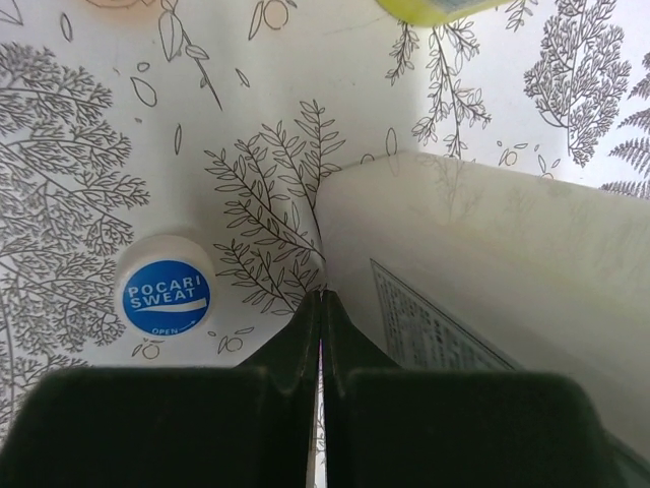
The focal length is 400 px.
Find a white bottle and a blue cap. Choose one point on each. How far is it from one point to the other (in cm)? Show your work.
White bottle: pixel (488, 253), depth ≈ 7.5 cm
Blue cap: pixel (166, 298), depth ≈ 11.6 cm
Offset across the image ≈ 7.9 cm
Depth offset = 11.6 − 7.5 = 4.1 cm
Distance = √(offset across the image² + depth offset²) = √(7.9² + 4.1²) = 8.9 cm
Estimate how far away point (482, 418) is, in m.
0.032
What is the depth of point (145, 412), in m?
0.032
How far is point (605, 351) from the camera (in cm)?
5.5
